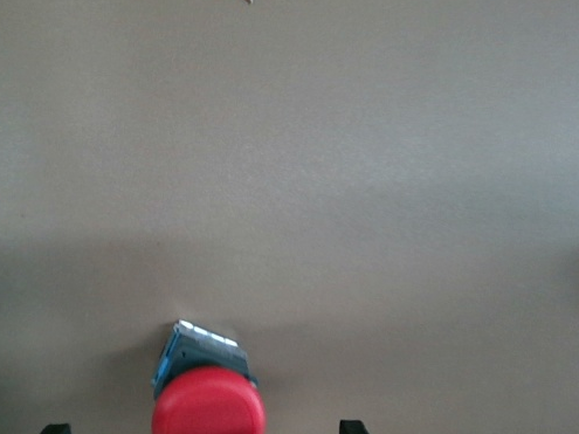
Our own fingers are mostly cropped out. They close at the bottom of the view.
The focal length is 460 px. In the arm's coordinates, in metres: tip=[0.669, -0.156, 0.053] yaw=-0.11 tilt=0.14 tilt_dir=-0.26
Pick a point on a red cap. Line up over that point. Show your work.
Red cap: pixel (208, 420)
Spot straight below the gripper: (208, 432)
Offset right in the image ~ 0.000 m
Offset up in the image ~ 0.009 m
Image right, in the arm's axes = (cos(yaw), sin(yaw)) = (cos(-0.11), sin(-0.11)) = (0.994, -0.110)
Image up, in the arm's axes = (-sin(yaw), cos(yaw)) = (0.110, 0.994)
Move = offset right * image right + offset up * image up = 0.000 * (0.994, -0.110) + 0.009 * (0.110, 0.994) = (0.001, 0.009) m
Target = tip + move = (0.669, -0.156) + (0.001, 0.009) = (0.670, -0.147) m
Distance to move = sqrt(0.001**2 + 0.009**2) = 0.009 m
Lined up before the move (within 0.02 m)? 0.009 < 0.02, so yes
